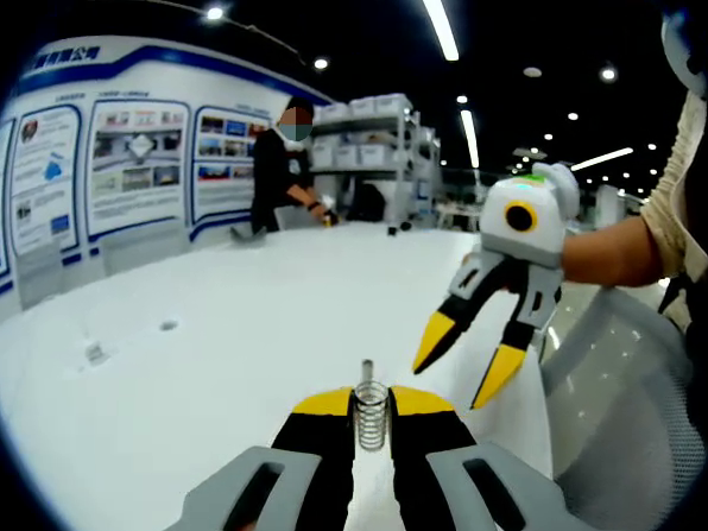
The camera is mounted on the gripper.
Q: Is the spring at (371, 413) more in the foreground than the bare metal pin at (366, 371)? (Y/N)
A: Y
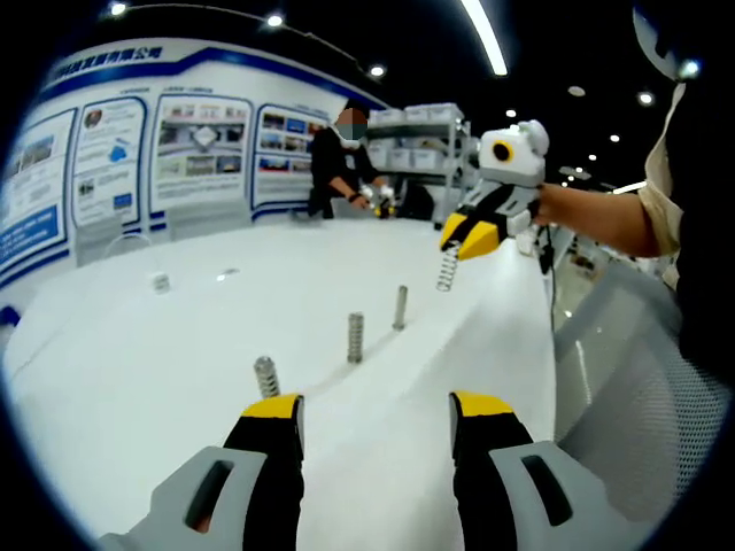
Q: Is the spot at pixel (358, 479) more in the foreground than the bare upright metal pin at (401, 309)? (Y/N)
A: Y
